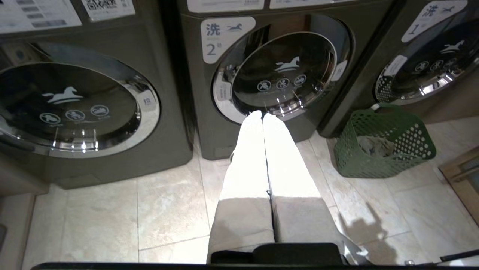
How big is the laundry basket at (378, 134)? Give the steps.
Actual size ≈ 38.7 cm
Edges: (371, 108), (391, 176)
Apparent size = √((391 − 371)² + (176 − 108)²) = 71 px
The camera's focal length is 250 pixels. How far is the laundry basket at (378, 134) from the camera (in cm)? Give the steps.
Depth = focal length × actual size / apparent size = 250 × 38.7 / 71 = 136.3 cm
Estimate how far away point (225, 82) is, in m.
0.859
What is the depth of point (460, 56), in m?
1.066
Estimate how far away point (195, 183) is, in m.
1.304
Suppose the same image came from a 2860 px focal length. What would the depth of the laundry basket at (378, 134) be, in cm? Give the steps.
Depth = focal length × actual size / apparent size = 2860 × 38.7 / 71 = 1558.9 cm
